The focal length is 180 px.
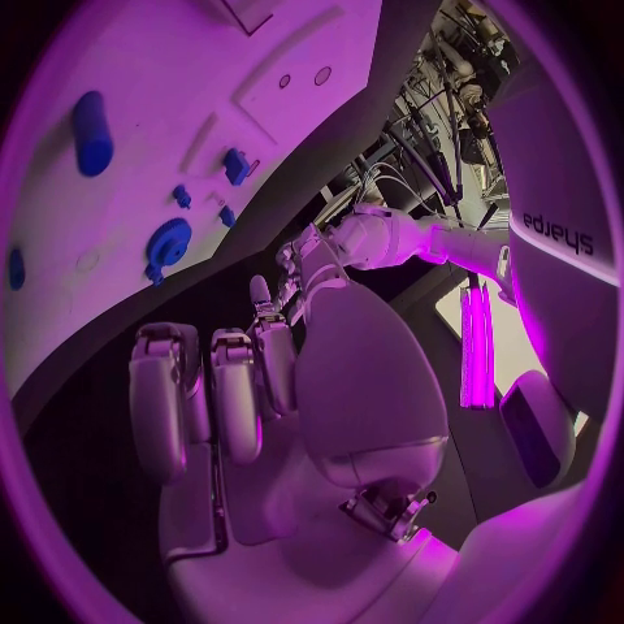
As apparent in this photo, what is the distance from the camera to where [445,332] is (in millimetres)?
1633

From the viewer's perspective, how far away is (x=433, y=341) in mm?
1691

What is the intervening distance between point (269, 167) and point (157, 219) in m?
0.171

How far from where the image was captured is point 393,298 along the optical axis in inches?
107.57

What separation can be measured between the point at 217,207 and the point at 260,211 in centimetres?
17.0

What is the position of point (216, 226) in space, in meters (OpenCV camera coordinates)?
(-0.153, -0.115, 0.259)

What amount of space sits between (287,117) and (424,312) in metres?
2.494

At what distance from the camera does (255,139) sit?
5.96 inches

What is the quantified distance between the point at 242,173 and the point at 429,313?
2.484m

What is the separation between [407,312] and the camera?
2.301 meters

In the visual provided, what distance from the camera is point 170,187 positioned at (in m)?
0.119

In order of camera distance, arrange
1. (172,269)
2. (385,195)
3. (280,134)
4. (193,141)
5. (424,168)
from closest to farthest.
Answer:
(193,141)
(280,134)
(172,269)
(424,168)
(385,195)

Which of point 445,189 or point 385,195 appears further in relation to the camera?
point 385,195

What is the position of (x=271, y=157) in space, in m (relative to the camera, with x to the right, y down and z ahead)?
(-0.051, -0.175, 0.209)

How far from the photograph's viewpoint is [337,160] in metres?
0.431

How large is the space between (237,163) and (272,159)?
0.101m

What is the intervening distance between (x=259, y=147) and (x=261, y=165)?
40mm

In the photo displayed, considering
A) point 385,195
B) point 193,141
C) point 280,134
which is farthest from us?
point 385,195

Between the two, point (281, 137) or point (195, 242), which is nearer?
point (281, 137)

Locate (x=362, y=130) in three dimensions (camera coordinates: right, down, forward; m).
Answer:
(0.136, -0.361, 0.334)

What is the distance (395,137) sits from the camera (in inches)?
17.62

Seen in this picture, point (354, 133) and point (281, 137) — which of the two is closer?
point (281, 137)

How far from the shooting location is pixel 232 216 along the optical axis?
237 millimetres
